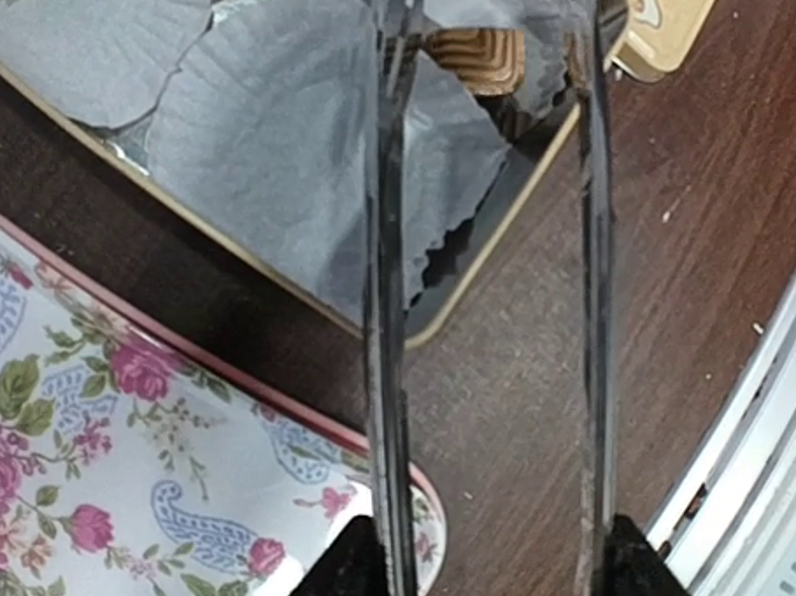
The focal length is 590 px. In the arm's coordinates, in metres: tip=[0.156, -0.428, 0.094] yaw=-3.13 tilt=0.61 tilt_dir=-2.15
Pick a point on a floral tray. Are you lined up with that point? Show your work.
Floral tray: at (104, 493)
Going straight down, the gripper lands at: (387, 430)
Gap right in the image: about -0.086 m
Gap up in the image: about -0.018 m
Image right, in the arm's axes = (cos(yaw), sin(yaw)) = (cos(-3.13), sin(-3.13)) = (-1.000, -0.012)
Image up, in the arm's axes = (-sin(yaw), cos(yaw)) = (0.012, -1.000)
Move = gap right * image right + gap up * image up = -0.086 * (-1.000, -0.012) + (-0.018) * (0.012, -1.000) = (0.086, 0.019) m
Goal = tip + move = (0.156, -0.428) + (0.086, 0.019) = (0.242, -0.409) m
Length of the move = sqrt(0.086^2 + 0.019^2) = 0.088 m
Lined up (within 0.02 m)? 0.088 >= 0.02, so no
